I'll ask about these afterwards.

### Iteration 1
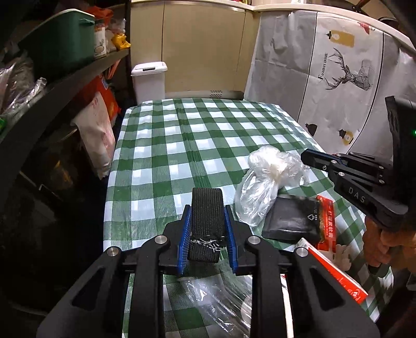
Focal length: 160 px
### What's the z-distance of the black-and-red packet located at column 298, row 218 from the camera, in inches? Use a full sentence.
The distance between the lens and the black-and-red packet located at column 298, row 218 is 7.2 inches.

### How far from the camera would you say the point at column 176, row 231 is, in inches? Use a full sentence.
From where the picture was taken, the point at column 176, row 231 is about 3.5 inches away.


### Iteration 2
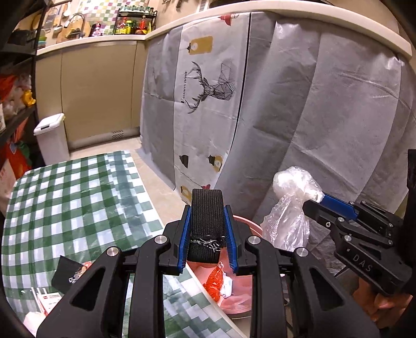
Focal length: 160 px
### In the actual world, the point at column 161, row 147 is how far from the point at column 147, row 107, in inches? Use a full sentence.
distance from the point at column 161, row 147 to the point at column 147, row 107 is roughly 11.8 inches

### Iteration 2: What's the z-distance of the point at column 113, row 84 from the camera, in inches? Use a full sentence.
The photo places the point at column 113, row 84 at a depth of 33.4 inches.

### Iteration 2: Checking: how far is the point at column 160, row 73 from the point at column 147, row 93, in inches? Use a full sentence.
Between the point at column 160, row 73 and the point at column 147, row 93, the distance is 10.8 inches.

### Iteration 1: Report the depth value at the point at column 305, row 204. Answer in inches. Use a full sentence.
The range from the camera to the point at column 305, row 204 is 7.7 inches.

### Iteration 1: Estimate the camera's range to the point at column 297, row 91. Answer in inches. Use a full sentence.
The point at column 297, row 91 appears at a camera distance of 24.3 inches.

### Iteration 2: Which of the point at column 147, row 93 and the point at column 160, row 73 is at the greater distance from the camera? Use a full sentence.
Ranking the point at column 147, row 93 and the point at column 160, row 73 by depth, the farther comes out as the point at column 147, row 93.

